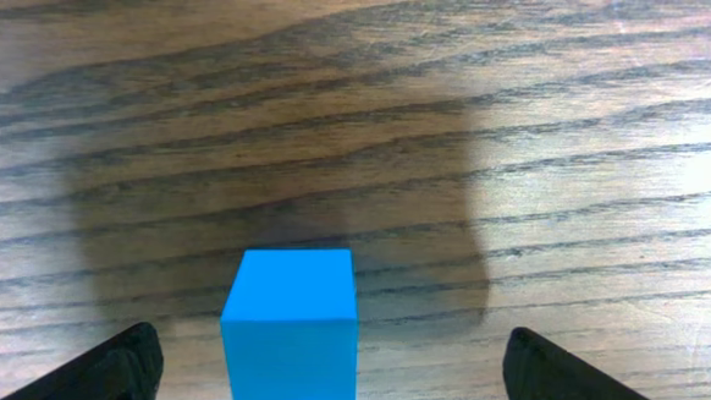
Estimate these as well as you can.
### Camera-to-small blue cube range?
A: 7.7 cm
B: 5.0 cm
A: 7.7 cm

